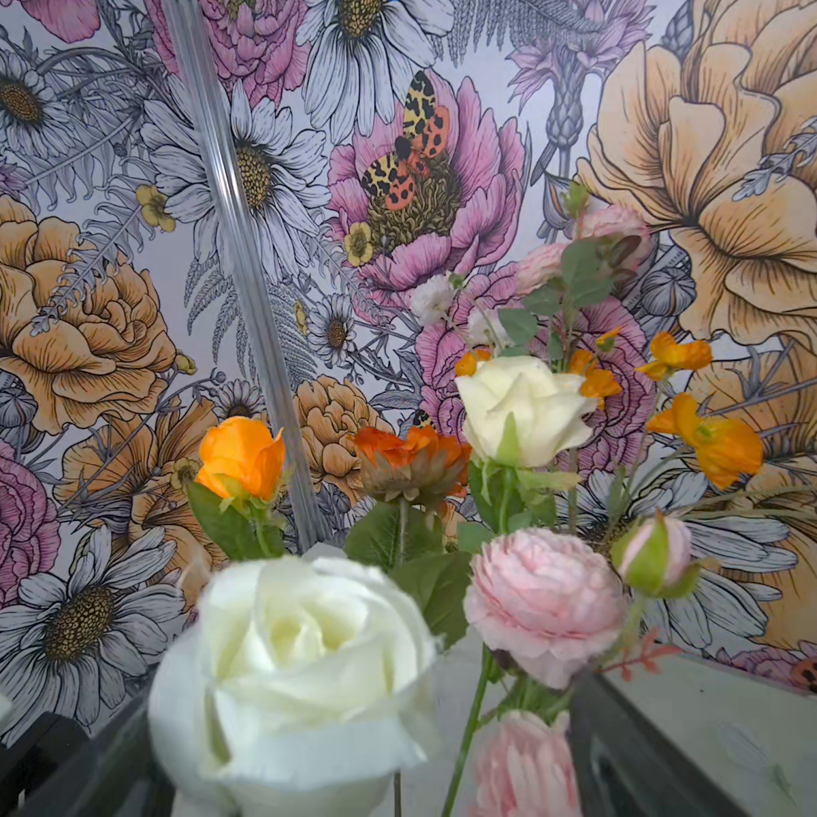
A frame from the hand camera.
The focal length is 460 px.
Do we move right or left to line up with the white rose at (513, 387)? Right, judging by the image.
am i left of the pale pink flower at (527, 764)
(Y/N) Y
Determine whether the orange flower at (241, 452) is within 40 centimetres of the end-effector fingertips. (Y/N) Y
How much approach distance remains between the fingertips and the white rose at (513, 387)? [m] Still 0.172 metres.
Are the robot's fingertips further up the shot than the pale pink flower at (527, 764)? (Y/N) Y.
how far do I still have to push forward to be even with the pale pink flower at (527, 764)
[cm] About 3.4 centimetres.
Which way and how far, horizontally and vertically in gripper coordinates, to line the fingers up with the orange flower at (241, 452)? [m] Move the gripper 0.093 metres left and 0.063 metres down.
